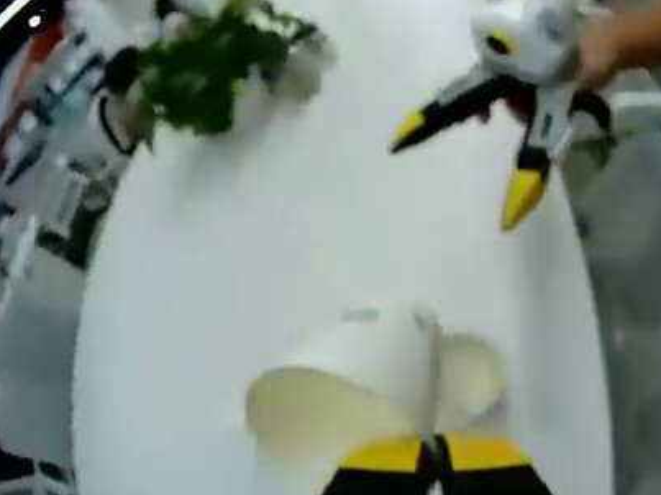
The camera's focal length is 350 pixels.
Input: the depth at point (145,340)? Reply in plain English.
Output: Point (145,340) sits about 62.1 centimetres away.
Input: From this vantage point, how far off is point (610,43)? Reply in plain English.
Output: Looks like 20.1 centimetres.
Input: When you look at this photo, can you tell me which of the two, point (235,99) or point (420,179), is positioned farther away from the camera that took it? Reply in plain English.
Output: The more distant is point (235,99).
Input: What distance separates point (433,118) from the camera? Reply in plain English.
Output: About 29.8 centimetres from the camera.
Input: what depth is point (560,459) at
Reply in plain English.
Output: The depth is 25.2 centimetres.
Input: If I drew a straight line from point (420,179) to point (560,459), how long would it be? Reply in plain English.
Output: 40.5 centimetres
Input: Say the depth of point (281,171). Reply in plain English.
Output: Estimated at 62.5 centimetres.
